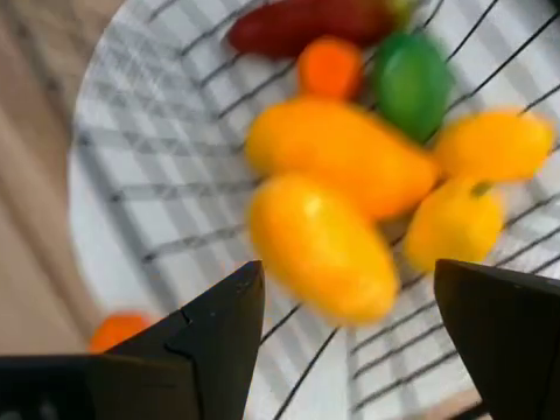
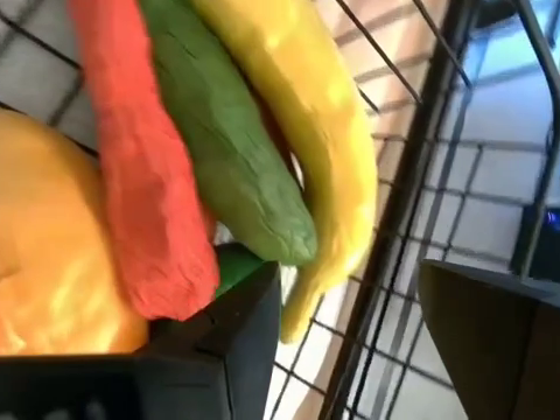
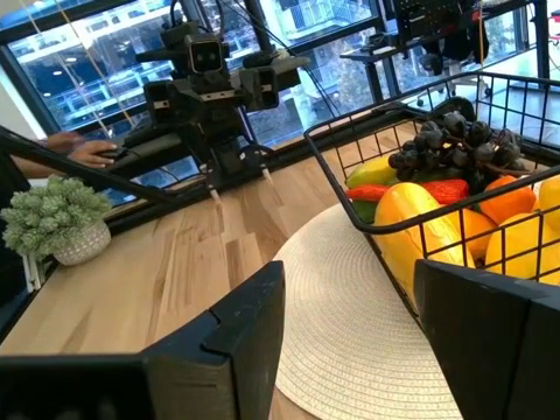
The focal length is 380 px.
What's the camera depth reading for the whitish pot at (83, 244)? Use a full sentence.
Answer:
From the lens, the whitish pot at (83, 244) is about 671 mm away.
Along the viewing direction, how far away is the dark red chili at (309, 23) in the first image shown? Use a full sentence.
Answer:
In camera coordinates, the dark red chili at (309, 23) in the first image shown has a depth of 240 mm.
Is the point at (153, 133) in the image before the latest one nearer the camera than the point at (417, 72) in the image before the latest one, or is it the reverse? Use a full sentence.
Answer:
Between the point at (153, 133) in the image before the latest one and the point at (417, 72) in the image before the latest one, the one that comes first in depth is the point at (153, 133) in the image before the latest one.
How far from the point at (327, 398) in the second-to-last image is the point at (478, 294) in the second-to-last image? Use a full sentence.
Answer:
The distance separating the point at (478, 294) in the second-to-last image and the point at (327, 398) in the second-to-last image is roughly 223 mm.
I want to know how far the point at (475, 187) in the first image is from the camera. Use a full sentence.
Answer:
From the lens, the point at (475, 187) in the first image is about 187 mm away.
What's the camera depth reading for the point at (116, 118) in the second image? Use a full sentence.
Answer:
The camera depth at the point at (116, 118) in the second image is 121 mm.
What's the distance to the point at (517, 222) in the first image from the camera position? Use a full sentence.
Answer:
The distance between the lens and the point at (517, 222) in the first image is 232 mm.
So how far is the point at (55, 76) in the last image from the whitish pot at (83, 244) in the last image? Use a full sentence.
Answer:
Between the point at (55, 76) in the last image and the whitish pot at (83, 244) in the last image, the distance is 3198 mm.
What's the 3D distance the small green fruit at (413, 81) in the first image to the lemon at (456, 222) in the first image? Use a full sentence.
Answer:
The Euclidean distance from the small green fruit at (413, 81) in the first image to the lemon at (456, 222) in the first image measures 83 mm.
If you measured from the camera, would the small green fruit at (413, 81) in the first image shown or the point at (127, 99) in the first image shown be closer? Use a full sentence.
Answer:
Depth-wise, of the small green fruit at (413, 81) in the first image shown and the point at (127, 99) in the first image shown, the nearer is the small green fruit at (413, 81) in the first image shown.
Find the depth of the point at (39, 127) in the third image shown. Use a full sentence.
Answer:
The camera is separated from the point at (39, 127) in the third image shown by 3240 mm.
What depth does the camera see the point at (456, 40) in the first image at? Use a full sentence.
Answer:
The distance from the camera to the point at (456, 40) in the first image comes out to 245 mm.
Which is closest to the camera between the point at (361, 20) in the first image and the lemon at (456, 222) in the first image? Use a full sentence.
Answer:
For the point at (361, 20) in the first image versus the lemon at (456, 222) in the first image, closer to the camera is the lemon at (456, 222) in the first image.
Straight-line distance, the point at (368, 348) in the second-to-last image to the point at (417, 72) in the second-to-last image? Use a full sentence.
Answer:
The straight-line distance between the point at (368, 348) in the second-to-last image and the point at (417, 72) in the second-to-last image is 222 mm.
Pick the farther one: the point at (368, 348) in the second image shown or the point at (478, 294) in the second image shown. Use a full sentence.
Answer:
Measured from the camera, the farther of the point at (368, 348) in the second image shown and the point at (478, 294) in the second image shown is the point at (368, 348) in the second image shown.
